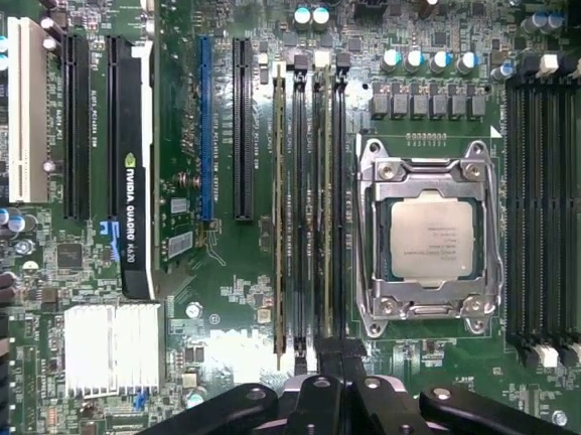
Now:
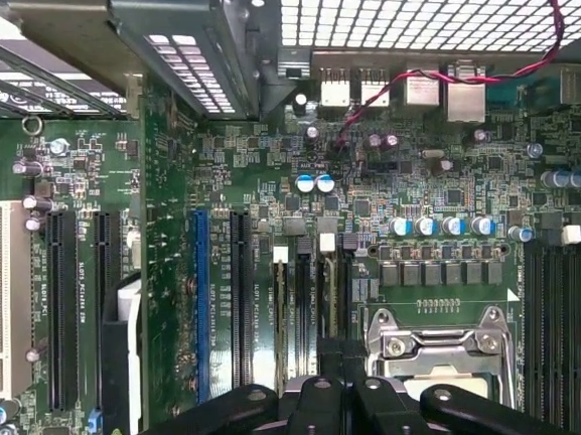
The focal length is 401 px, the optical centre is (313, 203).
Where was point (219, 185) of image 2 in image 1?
[222, 22]
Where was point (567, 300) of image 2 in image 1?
[546, 135]
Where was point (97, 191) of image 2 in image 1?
[108, 25]
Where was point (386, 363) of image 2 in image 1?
[377, 185]
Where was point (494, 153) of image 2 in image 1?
[478, 0]
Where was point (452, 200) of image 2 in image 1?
[438, 42]
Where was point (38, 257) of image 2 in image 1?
[54, 84]
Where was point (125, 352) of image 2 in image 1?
[140, 86]
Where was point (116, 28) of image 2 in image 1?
out of view
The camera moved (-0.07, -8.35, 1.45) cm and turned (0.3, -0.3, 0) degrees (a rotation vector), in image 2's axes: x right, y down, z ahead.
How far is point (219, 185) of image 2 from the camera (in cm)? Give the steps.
In image 1: (222, 22)
Lens distortion: small
Without the rotation = (222, 22) rotated by (-0.3, 0.3, 0) degrees = (224, 25)
Disparity in y = 25 - 185 = -160 px
Pixels from centre = 25 - 203 = -178 px
Depth = (focal length * move down - pixels from centre * move ahead) / disparity = (401 * (-8.35) - (-178) * 1.45) / (-160) = (-3348.35 - (-258.1)) / (-160) = -3090.25 / (-160) = 19.3 cm
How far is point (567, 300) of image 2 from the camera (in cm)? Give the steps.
In image 1: (546, 135)
Lens distortion: small
Without the rotation = (546, 135) rotated by (-0.3, 0.3, 0) degrees = (549, 137)
Disparity in y = 137 - 300 = -163 px
Pixels from centre = 137 - 203 = -66 px
Depth = (focal length * move down - pixels from centre * move ahead) / disparity = (401 * (-8.35) - (-66) * 1.45) / (-163) = (-3348.35 - (-95.7)) / (-163) = -3252.65 / (-163) = 20.0 cm
